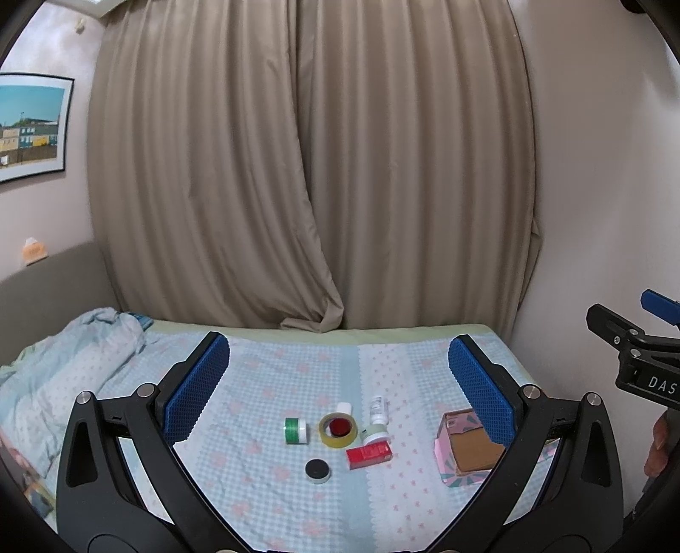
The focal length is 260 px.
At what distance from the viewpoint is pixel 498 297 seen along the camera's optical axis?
40.67 inches

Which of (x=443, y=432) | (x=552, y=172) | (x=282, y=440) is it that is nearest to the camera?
(x=443, y=432)

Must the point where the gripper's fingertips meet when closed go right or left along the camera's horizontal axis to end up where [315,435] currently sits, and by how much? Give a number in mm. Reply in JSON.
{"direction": "left", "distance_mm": 65}

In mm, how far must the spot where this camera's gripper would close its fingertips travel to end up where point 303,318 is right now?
1006

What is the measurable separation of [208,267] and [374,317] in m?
0.74

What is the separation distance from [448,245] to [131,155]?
1.45 m

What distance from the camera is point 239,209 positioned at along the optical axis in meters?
0.93

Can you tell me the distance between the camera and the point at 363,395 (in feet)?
2.33

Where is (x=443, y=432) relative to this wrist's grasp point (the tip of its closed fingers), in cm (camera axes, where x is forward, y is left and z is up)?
(35.0, -24.3, -36.6)

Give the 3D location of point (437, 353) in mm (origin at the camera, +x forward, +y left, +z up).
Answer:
(863, -352, -336)

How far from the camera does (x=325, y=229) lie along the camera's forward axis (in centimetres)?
98.7

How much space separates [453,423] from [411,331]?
52.6cm

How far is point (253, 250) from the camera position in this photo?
98.2cm

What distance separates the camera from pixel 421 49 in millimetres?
742

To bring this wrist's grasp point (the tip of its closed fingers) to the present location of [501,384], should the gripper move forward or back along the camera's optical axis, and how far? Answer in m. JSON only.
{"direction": "back", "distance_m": 0.059}

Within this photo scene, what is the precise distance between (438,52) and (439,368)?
1.20 m

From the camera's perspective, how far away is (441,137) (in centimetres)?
86.8

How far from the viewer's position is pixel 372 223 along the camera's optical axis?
973 mm

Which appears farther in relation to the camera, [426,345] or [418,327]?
[418,327]

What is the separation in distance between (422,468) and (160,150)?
56.23 inches

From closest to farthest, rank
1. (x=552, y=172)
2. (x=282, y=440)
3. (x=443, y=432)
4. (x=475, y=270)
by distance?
(x=443, y=432) < (x=282, y=440) < (x=552, y=172) < (x=475, y=270)

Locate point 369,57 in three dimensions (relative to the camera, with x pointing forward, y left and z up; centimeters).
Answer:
(76.4, -10.9, 76.9)

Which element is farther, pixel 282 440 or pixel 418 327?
pixel 418 327

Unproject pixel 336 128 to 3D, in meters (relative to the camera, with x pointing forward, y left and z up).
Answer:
(0.888, 0.014, 0.494)

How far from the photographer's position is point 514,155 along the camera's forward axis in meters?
0.84

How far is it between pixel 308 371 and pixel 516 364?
74.2 centimetres

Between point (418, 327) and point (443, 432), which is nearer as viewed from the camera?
point (443, 432)
